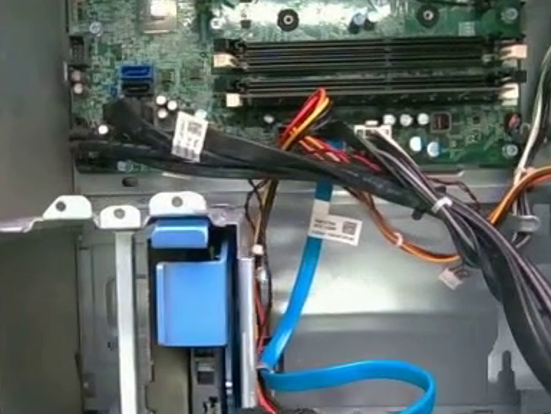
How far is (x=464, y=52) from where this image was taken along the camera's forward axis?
12.10 inches

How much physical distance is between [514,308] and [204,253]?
123 millimetres

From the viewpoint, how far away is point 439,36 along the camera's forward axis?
0.307 meters

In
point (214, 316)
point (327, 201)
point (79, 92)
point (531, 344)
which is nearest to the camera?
point (214, 316)

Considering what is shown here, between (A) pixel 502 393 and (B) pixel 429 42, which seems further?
(A) pixel 502 393

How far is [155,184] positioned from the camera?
12.59 inches

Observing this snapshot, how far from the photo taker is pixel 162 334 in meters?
0.172

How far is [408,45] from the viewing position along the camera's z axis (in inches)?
12.06

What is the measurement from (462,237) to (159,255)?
13.6 cm

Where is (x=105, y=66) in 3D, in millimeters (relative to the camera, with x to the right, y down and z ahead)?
(-93, -76, 306)

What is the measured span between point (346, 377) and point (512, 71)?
0.615 feet

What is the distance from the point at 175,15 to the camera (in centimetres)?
30.7

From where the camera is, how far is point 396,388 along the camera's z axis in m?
0.338

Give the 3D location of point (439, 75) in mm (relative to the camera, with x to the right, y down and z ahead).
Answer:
(86, -69, 308)

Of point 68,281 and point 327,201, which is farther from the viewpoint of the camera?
point 68,281

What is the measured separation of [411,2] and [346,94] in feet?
0.229

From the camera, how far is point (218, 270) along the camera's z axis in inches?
6.85

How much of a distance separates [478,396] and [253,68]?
0.748 ft

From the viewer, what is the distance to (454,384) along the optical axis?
33.8cm

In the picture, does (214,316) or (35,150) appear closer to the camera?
(214,316)

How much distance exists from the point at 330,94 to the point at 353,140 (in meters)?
0.037

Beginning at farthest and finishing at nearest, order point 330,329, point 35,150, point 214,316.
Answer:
point 330,329
point 35,150
point 214,316

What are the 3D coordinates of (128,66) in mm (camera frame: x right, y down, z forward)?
(-79, -75, 301)
